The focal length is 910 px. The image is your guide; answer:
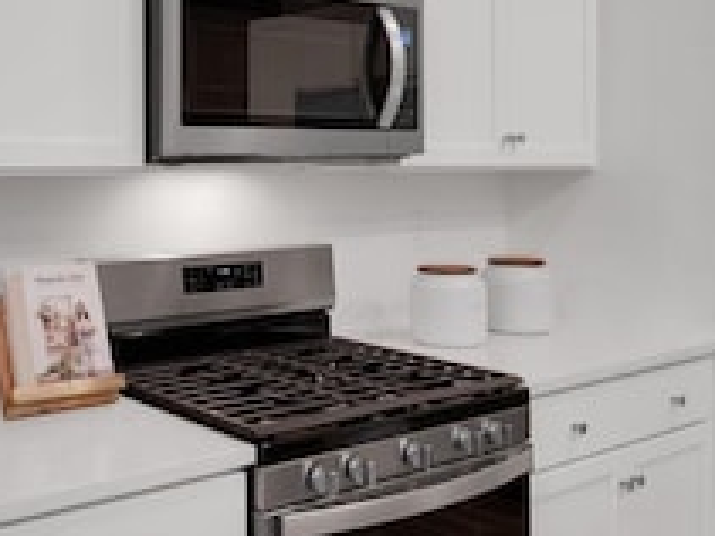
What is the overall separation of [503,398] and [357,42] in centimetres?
84

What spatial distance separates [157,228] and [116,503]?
90 centimetres

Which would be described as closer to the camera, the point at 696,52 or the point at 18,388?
the point at 18,388

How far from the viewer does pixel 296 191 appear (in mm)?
2562

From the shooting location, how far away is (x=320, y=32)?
6.80 ft

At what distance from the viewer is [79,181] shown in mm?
2024

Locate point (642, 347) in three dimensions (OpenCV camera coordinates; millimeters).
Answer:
(683, 189, 2723)

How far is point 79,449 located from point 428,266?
1.47 m

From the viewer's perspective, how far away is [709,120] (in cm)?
293

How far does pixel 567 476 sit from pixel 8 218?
4.66ft

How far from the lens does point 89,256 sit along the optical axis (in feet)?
6.74

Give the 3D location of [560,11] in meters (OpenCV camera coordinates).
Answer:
(0.55, -0.75, 2.87)

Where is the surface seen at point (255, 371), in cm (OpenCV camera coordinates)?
(-24, 23, 211)

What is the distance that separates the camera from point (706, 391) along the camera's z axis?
2924 mm

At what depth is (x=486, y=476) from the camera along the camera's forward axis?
2071 mm

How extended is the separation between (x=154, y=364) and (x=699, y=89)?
179cm

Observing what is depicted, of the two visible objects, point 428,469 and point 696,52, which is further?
point 696,52

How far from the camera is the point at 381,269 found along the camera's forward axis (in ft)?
9.37

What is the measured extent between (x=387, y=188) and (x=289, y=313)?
2.05 feet

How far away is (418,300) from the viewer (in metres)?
2.64
